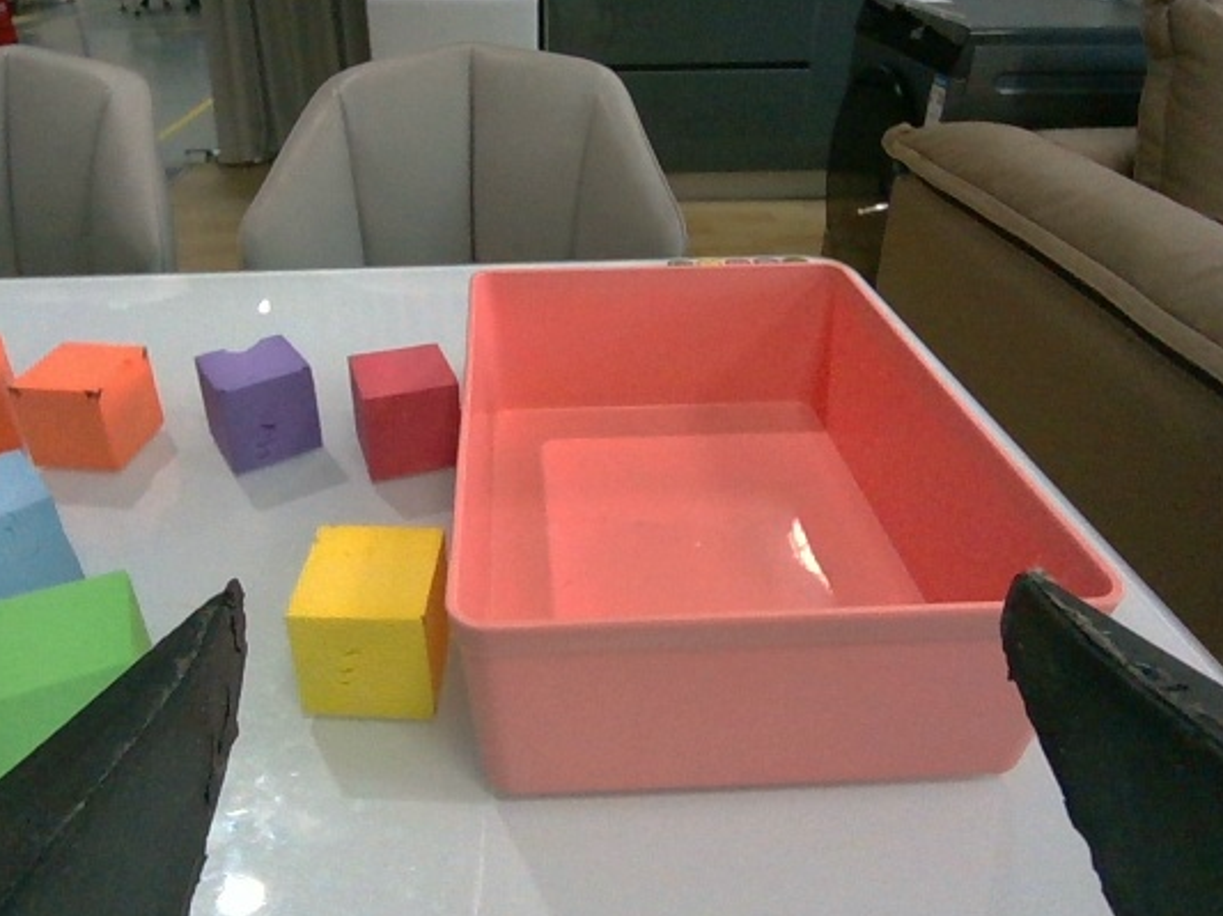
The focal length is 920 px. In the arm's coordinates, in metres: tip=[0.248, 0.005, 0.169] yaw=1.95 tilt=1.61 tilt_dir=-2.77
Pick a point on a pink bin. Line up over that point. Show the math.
Pink bin: pixel (744, 538)
Where the gripper would land: below the picture
Gap right in the picture ≈ 0.115 m
Gap up in the picture ≈ 0.345 m
Picture right, in the arm's axes = (cos(yaw), sin(yaw)) = (cos(1.95), sin(1.95)) = (-0.370, 0.929)
Picture up, in the arm's axes = (-sin(yaw), cos(yaw)) = (-0.929, -0.370)
Move = gap right × picture right + gap up × picture up = 0.115 × (-0.370, 0.929) + 0.345 × (-0.929, -0.370) = (-0.363, -0.021) m
Target = tip + move = (0.248, 0.005) + (-0.363, -0.021) = (-0.115, -0.016) m
Length of the move = √((-0.363)² + (-0.021)²) = 0.364 m
Already lined up (within 0.02 m)? 0.364 ≥ 0.02, so no
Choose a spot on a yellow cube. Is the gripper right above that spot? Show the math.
Yellow cube: pixel (365, 611)
Where the gripper would land: below the picture
Gap right in the picture ≈ -0.075 m
Gap up in the picture ≈ 0.218 m
Picture right, in the arm's axes = (cos(yaw), sin(yaw)) = (cos(1.95), sin(1.95)) = (-0.370, 0.929)
Picture up, in the arm's axes = (-sin(yaw), cos(yaw)) = (-0.929, -0.370)
Move = gap right × picture right + gap up × picture up = -0.075 × (-0.370, 0.929) + 0.218 × (-0.929, -0.370) = (-0.175, -0.150) m
Target = tip + move = (0.248, 0.005) + (-0.175, -0.150) = (0.073, -0.145) m
Length of the move = √((-0.175)² + (-0.150)²) = 0.230 m
Lined up (within 0.02 m)? 0.230 ≥ 0.02, so no
